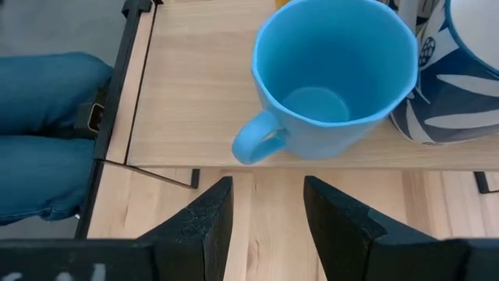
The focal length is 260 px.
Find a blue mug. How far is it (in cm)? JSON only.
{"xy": [335, 62], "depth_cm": 20.2}
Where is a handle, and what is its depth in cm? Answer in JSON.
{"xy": [253, 147], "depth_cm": 15.3}
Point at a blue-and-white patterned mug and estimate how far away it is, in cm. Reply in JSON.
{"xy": [446, 113], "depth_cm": 15.5}
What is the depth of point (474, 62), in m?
0.118
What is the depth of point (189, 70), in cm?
26.8
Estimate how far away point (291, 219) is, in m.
0.344
